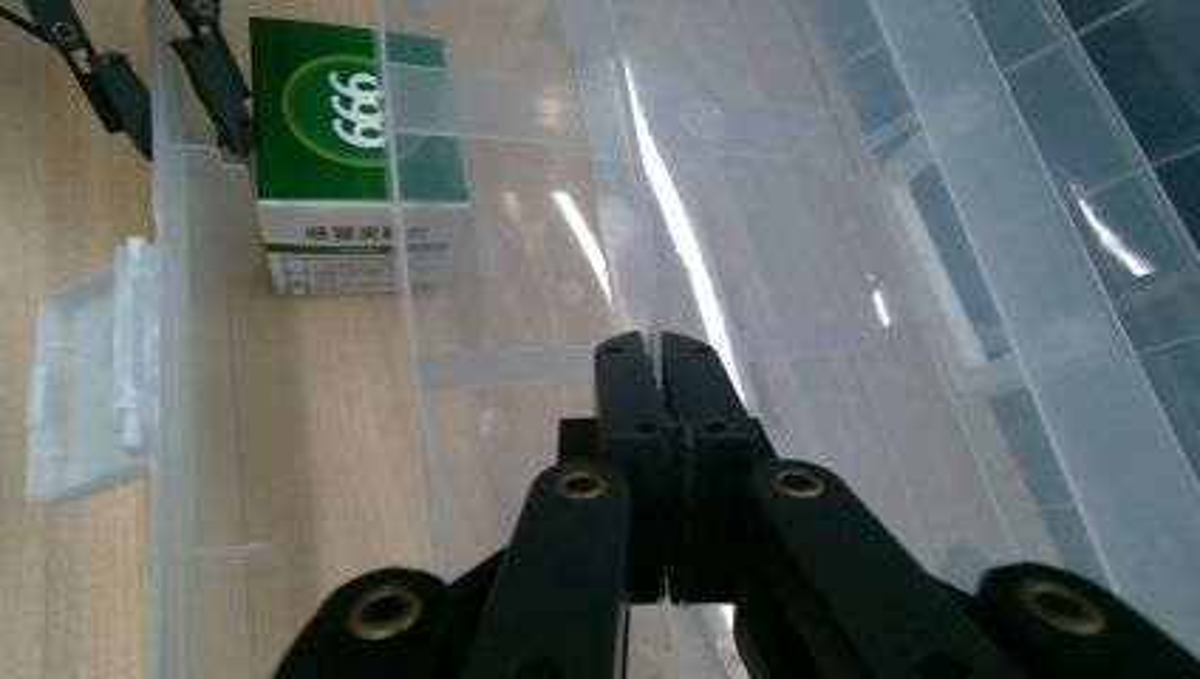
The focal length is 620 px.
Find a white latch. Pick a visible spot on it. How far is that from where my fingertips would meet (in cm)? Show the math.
Where the fingertips would meet: pixel (647, 375), depth ~ 11.2 cm
White latch: pixel (94, 374), depth ~ 19.3 cm
Forward = object depth - fingertip depth = 19.3 - 11.2 = 8.1 cm
Right of the fingertips ~ -16.9 cm
Down from the fingertips ~ 0.5 cm
Distance = sqrt(forward**2 + right**2 + down**2) = sqrt(8.1**2 + (-16.9)**2 + 0.5**2) = 18.7 cm
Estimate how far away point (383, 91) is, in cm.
24.8
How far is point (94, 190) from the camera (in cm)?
27.1
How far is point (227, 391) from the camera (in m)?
0.259
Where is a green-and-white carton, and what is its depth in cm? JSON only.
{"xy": [318, 91], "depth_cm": 23.9}
